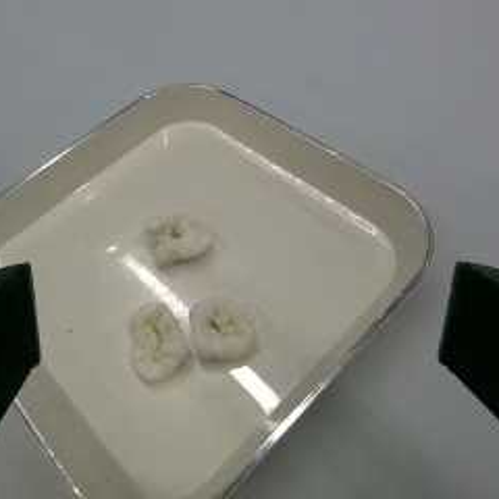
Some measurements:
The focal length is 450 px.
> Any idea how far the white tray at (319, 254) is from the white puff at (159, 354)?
0.072 metres.
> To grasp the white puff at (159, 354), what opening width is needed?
0.019 metres.
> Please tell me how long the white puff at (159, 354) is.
0.027 metres.
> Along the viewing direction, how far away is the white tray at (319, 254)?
0.176 metres.
